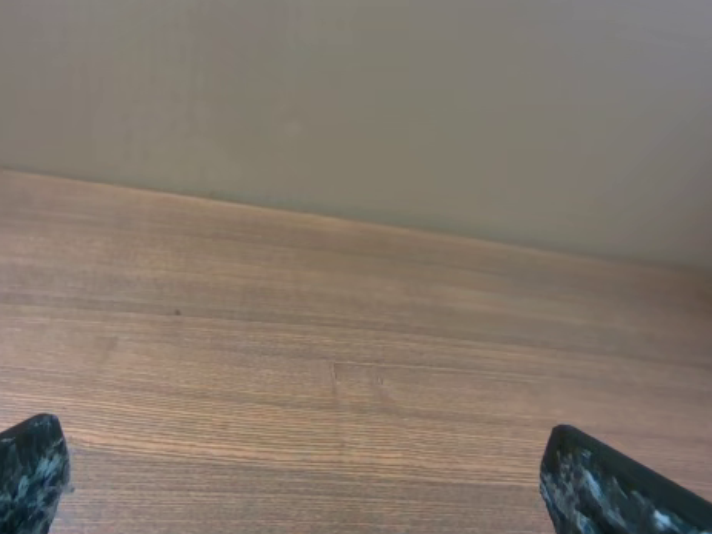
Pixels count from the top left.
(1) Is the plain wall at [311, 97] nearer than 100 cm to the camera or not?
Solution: Yes
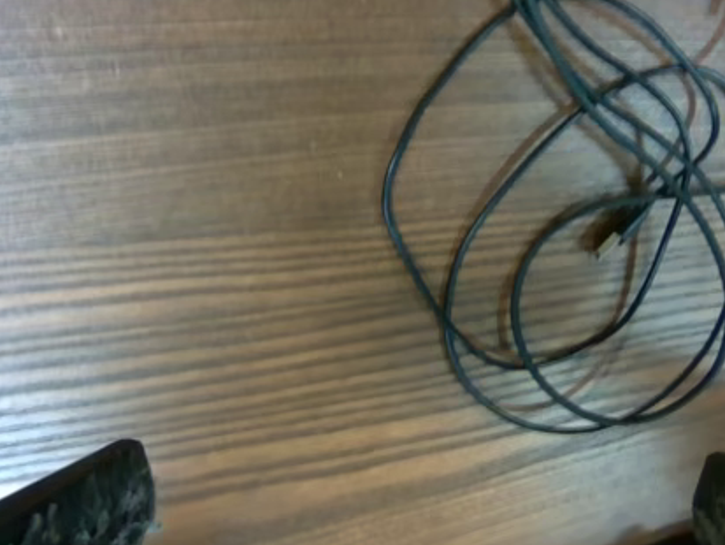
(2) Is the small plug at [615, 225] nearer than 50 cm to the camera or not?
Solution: Yes
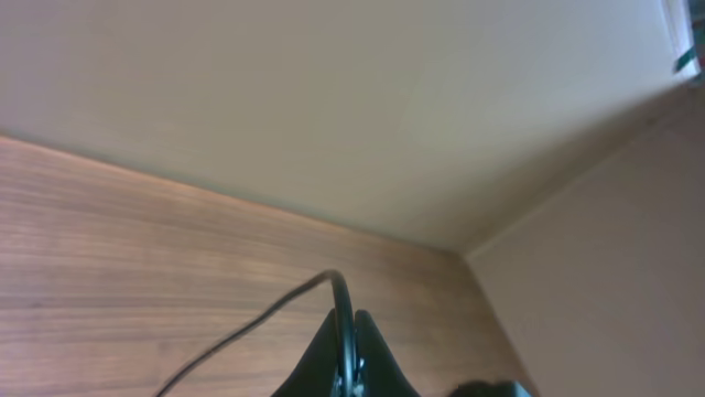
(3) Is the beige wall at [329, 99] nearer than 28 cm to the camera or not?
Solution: No
